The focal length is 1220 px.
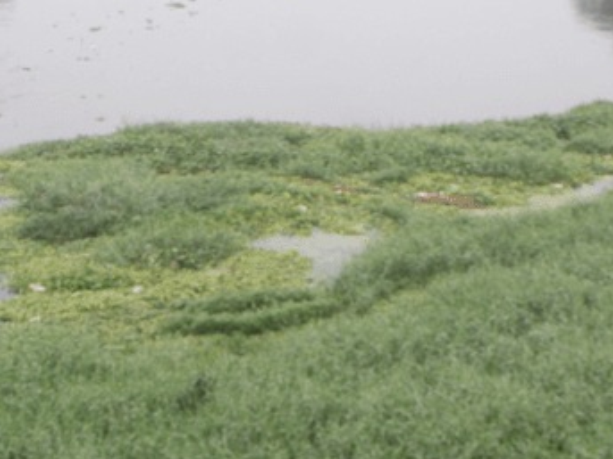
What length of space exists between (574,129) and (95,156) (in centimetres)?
841

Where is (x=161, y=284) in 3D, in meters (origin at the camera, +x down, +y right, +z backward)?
(0.70, -1.83, -15.37)

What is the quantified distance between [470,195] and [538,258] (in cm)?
343

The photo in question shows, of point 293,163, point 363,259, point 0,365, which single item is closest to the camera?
point 0,365

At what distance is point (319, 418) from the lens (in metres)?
11.3

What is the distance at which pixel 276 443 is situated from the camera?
35.6ft

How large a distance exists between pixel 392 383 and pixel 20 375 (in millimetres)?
3777

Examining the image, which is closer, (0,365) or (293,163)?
(0,365)

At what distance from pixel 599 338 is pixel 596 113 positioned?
10983 millimetres

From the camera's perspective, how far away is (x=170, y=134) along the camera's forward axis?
850 inches

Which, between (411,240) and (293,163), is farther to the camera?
(293,163)

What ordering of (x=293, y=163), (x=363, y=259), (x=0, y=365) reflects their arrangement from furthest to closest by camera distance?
(x=293, y=163) → (x=363, y=259) → (x=0, y=365)

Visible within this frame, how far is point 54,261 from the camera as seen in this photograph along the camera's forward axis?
1613 cm

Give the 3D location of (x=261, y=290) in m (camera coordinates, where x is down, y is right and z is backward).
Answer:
(0.74, -0.55, -14.82)

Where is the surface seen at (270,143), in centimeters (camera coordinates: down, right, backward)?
(-144, -62, -2087)

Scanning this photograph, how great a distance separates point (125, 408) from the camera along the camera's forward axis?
11510 mm

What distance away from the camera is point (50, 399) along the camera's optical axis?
465 inches

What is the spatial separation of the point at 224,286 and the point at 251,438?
4.47 meters

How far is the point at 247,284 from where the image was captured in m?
15.3

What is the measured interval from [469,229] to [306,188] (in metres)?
3.38

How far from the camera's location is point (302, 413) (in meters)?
11.3

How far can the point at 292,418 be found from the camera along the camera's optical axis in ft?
36.9
